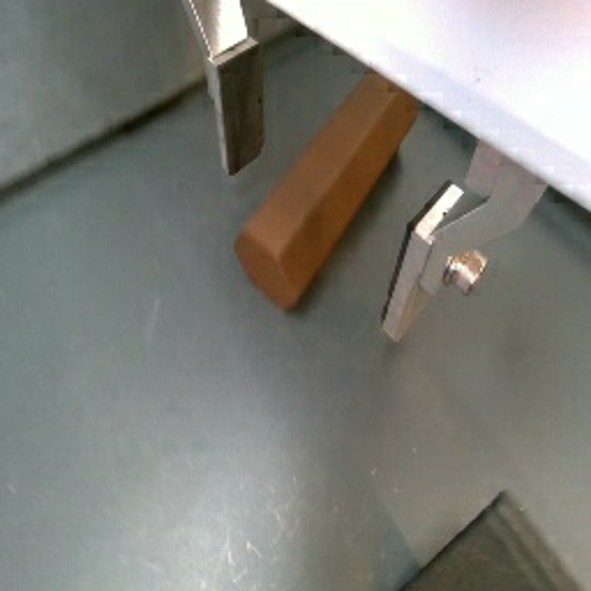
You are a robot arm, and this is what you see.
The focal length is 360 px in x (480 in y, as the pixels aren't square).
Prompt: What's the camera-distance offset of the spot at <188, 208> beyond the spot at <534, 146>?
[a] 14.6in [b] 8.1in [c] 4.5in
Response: [c]

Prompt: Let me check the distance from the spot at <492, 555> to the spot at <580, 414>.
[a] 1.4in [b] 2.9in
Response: [b]

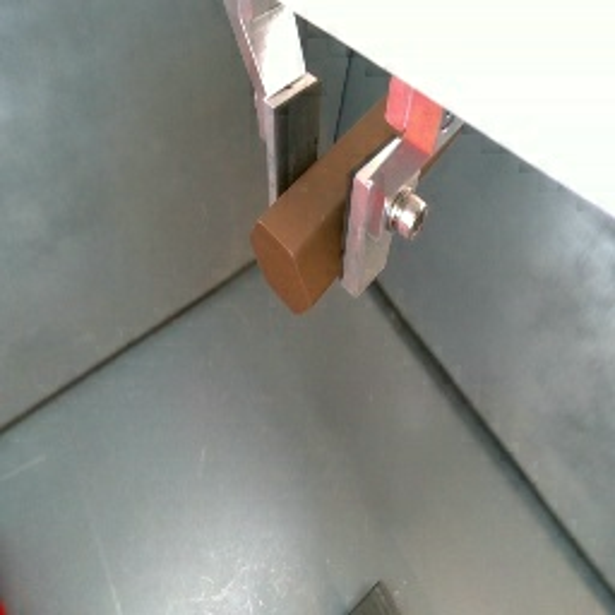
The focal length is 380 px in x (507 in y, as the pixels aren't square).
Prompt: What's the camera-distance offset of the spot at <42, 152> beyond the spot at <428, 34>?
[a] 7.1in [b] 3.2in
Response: [a]

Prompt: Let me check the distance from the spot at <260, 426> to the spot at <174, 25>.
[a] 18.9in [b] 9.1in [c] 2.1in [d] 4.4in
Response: [b]

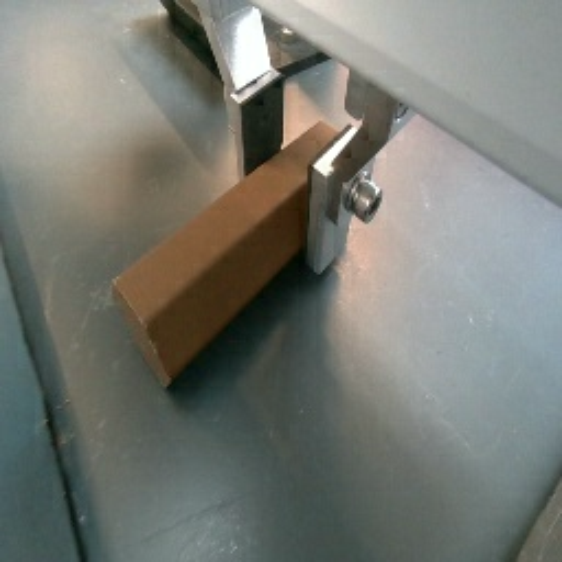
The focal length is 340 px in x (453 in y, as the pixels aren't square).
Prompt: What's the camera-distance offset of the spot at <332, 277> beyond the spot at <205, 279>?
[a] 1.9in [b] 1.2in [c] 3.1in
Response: [b]

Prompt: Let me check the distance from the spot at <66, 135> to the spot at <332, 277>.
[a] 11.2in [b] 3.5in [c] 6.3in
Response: [c]

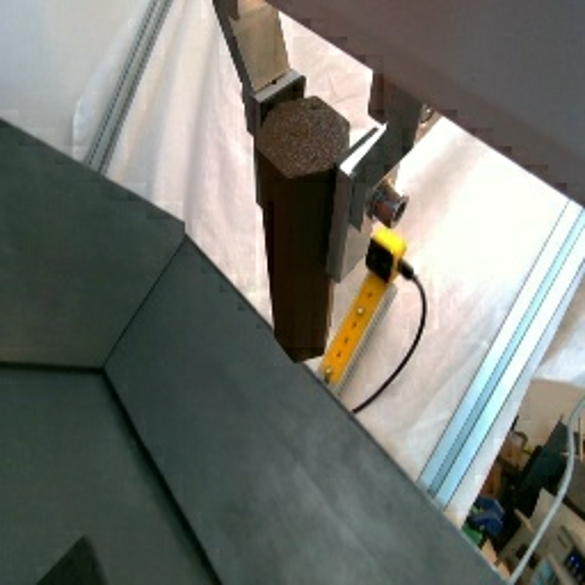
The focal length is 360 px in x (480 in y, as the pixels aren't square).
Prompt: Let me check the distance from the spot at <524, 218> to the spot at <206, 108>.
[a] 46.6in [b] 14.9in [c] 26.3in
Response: [c]

